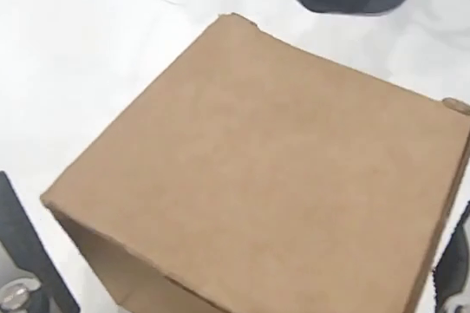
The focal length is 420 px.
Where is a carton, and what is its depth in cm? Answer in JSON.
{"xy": [269, 208], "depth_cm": 8.9}
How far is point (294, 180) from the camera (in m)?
0.09
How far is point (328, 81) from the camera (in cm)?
11.3
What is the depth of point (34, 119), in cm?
20.9
